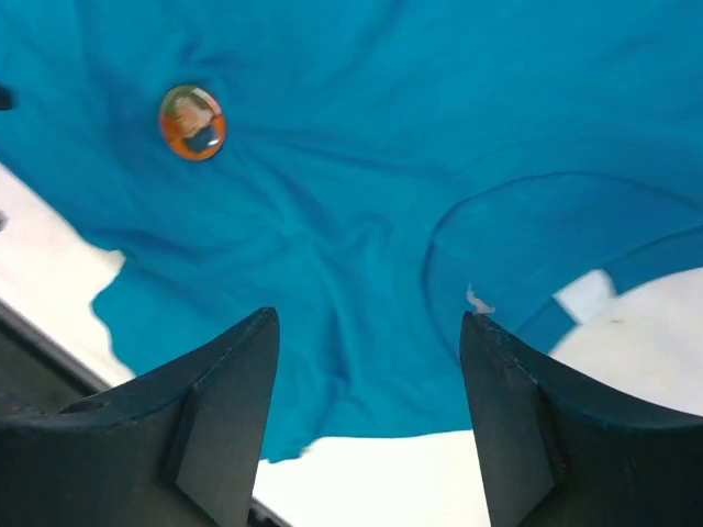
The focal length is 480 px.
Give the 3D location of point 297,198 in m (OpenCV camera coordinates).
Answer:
(-0.031, -0.038, 0.278)

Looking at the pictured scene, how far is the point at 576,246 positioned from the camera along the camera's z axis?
9.02 inches

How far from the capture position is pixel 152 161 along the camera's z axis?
311 mm

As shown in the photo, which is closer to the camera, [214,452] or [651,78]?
[214,452]

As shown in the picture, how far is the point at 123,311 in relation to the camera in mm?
363

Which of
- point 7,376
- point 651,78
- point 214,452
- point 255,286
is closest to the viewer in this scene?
point 214,452

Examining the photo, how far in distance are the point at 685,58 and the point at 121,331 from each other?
38.8 centimetres

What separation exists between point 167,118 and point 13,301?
242mm

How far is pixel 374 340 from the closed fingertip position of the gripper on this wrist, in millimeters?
139

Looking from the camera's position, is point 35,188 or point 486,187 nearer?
point 486,187

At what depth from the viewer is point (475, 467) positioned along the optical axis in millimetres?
298

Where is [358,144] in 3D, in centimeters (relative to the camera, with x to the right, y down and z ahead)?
(0.4, -6.4, 25.6)

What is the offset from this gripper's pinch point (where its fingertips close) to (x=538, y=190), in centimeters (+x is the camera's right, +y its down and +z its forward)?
(8.7, -5.4, 8.0)

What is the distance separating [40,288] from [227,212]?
0.667 ft

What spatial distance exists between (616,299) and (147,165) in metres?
0.29

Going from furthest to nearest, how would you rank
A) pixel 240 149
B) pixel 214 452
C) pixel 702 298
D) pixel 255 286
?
1. pixel 255 286
2. pixel 240 149
3. pixel 702 298
4. pixel 214 452

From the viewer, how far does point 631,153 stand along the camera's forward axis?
0.21m

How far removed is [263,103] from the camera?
0.27 metres

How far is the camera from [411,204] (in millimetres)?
254

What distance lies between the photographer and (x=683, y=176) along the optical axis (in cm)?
20.5

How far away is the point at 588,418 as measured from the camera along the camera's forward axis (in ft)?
0.21

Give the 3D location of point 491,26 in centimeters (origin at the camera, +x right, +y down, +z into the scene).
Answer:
(6.5, -11.0, 21.7)

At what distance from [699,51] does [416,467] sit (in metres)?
0.28

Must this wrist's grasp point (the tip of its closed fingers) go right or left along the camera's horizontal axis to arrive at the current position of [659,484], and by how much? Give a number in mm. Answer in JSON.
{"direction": "right", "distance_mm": 28}

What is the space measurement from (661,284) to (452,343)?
4.39 inches

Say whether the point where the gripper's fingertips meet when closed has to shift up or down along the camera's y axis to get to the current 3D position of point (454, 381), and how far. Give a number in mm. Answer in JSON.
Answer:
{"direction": "down", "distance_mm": 51}

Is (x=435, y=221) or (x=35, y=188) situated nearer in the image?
(x=435, y=221)
